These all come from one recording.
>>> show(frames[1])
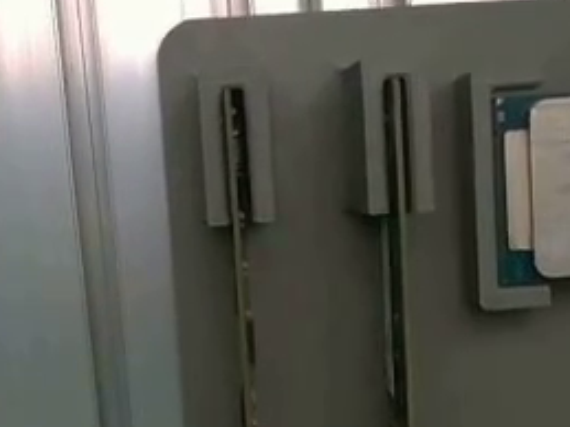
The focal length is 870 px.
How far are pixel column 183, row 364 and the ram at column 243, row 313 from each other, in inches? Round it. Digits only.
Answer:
1
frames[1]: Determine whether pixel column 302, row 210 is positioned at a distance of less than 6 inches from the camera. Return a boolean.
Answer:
False
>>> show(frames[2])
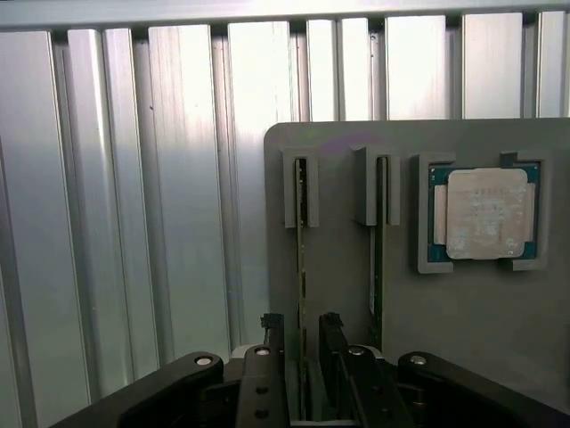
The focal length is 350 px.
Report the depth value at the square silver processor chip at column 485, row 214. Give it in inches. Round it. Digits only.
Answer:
7
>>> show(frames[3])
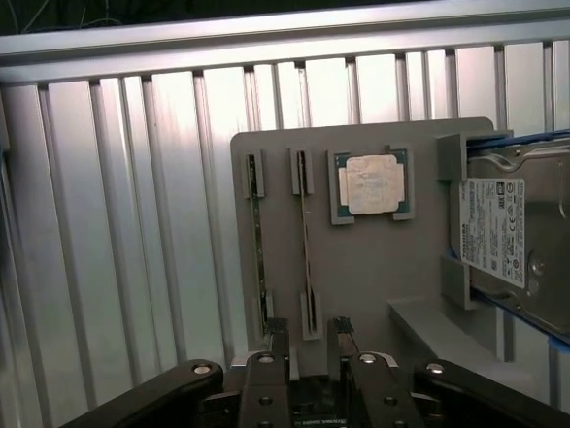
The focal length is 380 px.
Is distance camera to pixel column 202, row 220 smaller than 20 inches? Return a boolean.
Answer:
True
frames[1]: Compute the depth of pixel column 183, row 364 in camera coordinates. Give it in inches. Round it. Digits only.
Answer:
9
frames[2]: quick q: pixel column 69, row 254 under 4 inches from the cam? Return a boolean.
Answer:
False
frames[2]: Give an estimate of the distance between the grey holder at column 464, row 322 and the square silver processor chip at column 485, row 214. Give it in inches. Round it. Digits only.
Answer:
2
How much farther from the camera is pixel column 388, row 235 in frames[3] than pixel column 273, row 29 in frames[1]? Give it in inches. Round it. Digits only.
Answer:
3
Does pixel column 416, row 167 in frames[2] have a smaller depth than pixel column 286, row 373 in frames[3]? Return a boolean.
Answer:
False
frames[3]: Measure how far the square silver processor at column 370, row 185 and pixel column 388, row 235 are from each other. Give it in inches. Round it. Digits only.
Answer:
2
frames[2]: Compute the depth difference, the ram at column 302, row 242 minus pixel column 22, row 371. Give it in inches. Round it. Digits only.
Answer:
-1
